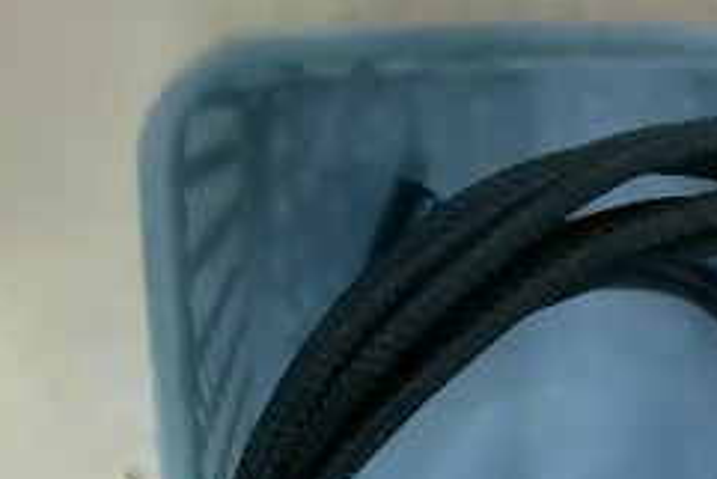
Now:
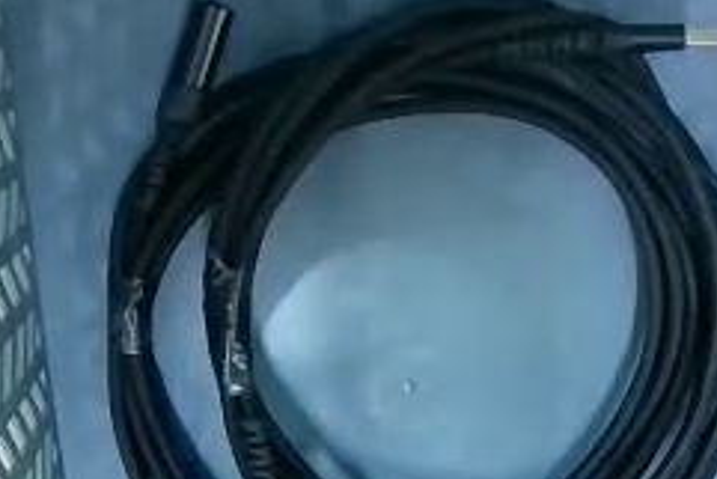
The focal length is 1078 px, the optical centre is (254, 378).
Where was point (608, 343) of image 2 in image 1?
out of view
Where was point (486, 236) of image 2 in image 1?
[633, 381]
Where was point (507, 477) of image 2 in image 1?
out of view
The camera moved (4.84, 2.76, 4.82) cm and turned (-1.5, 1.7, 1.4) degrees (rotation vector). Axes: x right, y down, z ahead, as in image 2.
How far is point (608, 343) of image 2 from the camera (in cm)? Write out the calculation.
In image 1: out of view, so can't triangulate
Depth by eye: about 29.7 cm
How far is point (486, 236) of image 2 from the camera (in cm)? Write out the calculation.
In image 1: (633, 381)
Lens distortion: too large to triangulate
Depth by eye: about 28.6 cm
